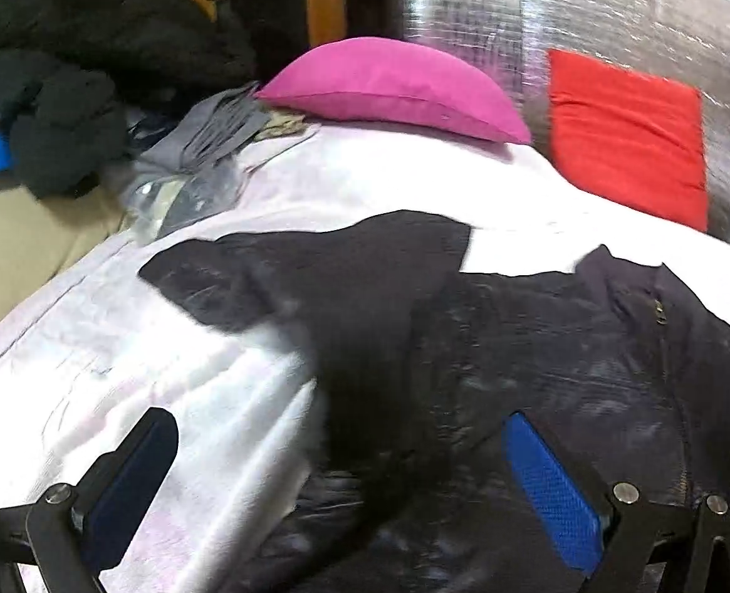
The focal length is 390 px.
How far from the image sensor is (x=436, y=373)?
0.235m

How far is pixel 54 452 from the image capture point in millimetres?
183

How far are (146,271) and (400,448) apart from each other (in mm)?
315

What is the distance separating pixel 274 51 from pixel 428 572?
2.880 ft

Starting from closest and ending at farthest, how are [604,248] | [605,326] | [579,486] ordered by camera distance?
[579,486] → [605,326] → [604,248]

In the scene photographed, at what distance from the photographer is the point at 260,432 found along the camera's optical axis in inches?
8.13

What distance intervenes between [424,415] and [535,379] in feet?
0.274

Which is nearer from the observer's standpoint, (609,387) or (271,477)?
(271,477)

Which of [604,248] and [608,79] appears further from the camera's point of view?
[608,79]

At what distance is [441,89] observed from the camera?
0.446 metres

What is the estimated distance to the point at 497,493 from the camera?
0.580 feet

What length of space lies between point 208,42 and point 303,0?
1.022 feet

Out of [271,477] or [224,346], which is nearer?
[271,477]

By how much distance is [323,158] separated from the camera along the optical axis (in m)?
0.523

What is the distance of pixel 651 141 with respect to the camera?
1.880ft

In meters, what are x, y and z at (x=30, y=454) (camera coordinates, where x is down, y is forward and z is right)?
(0.113, 0.178, -0.236)

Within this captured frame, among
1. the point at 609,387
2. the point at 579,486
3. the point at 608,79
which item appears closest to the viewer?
the point at 579,486

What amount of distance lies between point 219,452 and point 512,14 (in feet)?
3.172

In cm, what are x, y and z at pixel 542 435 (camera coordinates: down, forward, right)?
(3.7, 9.0, 4.8)

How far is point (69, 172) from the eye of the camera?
323 millimetres

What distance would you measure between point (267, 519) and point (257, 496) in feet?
0.045

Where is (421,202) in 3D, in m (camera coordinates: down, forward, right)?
(-0.122, 0.486, 0.074)

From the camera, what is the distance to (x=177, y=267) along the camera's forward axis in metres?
0.341
